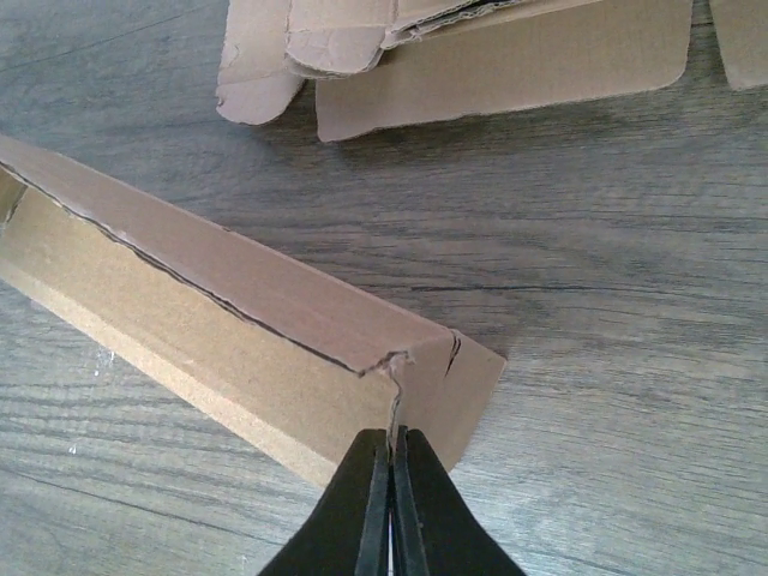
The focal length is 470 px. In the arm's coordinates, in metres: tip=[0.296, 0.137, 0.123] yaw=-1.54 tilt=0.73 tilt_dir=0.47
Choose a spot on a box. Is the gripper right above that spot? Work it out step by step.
Box: pixel (300, 360)
Going straight down, the gripper lands at: (480, 421)
Error right in the picture: about -0.031 m
Error up in the picture: about 0.021 m
Picture right, in the arm's axes = (cos(yaw), sin(yaw)) = (cos(-1.54), sin(-1.54)) = (0.031, -1.000)
Picture up, in the arm's axes = (-sin(yaw), cos(yaw)) = (1.000, 0.031)
Move = error right * picture right + error up * picture up = -0.031 * (0.031, -1.000) + 0.021 * (1.000, 0.031) = (0.020, 0.032) m
Goal = tip + move = (0.296, 0.137) + (0.020, 0.032) = (0.316, 0.169) m
Distance to move = sqrt(0.020^2 + 0.032^2) = 0.038 m
Lined up (within 0.02 m)? 0.038 >= 0.02, so no
